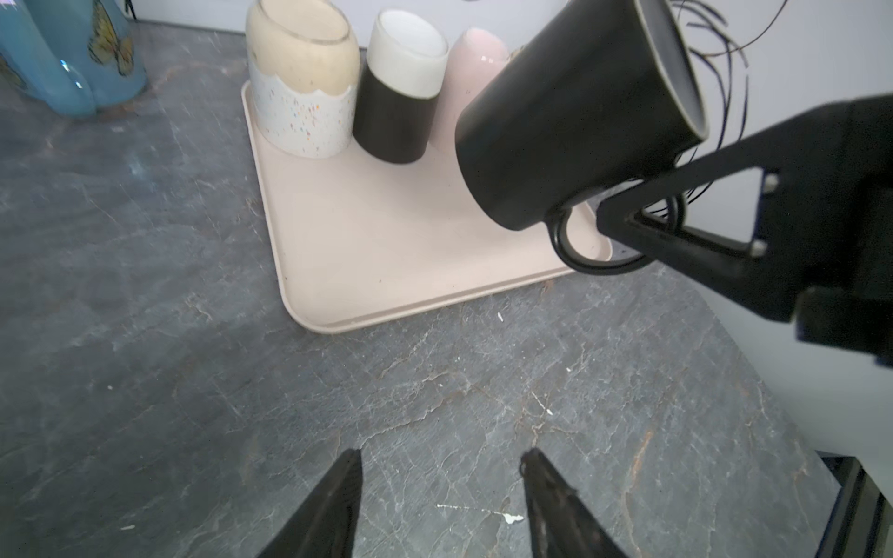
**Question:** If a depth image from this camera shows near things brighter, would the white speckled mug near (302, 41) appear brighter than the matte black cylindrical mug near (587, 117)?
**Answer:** no

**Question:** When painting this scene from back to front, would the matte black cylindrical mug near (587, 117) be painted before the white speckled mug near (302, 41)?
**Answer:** no

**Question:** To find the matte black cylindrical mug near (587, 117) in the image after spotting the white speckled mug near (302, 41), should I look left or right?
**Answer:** right

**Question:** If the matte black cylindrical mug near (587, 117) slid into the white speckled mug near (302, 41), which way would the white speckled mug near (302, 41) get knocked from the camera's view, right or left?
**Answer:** left

